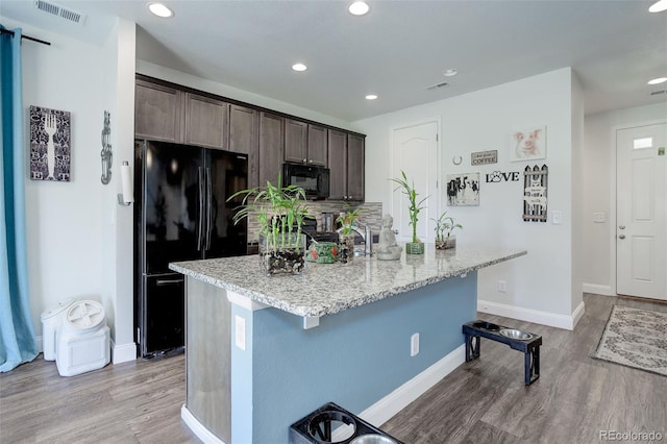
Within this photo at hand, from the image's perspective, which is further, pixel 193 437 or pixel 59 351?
pixel 59 351

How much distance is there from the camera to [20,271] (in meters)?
2.60

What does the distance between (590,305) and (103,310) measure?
5.38m

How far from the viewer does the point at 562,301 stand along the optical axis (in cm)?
348

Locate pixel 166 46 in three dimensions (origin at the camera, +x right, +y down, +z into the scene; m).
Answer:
(-1.46, -1.54, 2.95)

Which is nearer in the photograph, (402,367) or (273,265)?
(273,265)

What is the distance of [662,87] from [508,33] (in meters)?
2.62

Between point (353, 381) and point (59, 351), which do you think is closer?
point (353, 381)

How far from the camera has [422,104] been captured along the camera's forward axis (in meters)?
4.57

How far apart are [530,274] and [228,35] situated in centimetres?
379

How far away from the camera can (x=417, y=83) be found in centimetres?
380

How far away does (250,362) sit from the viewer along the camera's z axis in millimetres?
1318

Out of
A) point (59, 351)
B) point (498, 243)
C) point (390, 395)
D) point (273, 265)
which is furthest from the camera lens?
point (498, 243)

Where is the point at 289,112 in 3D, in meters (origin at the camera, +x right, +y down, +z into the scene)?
(-0.61, -1.50, 4.61)

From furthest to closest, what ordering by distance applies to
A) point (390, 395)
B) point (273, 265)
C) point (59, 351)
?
1. point (59, 351)
2. point (390, 395)
3. point (273, 265)

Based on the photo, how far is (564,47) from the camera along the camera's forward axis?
2943mm

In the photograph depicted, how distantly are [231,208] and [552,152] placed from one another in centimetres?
330

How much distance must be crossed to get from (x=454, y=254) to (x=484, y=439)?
1089 millimetres

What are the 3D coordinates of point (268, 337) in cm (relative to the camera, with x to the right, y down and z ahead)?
(-26, 47, 136)

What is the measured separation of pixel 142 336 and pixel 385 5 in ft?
10.0

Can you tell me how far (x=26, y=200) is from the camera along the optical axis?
2.75 metres

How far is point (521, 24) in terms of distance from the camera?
2.56m

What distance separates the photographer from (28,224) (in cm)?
276
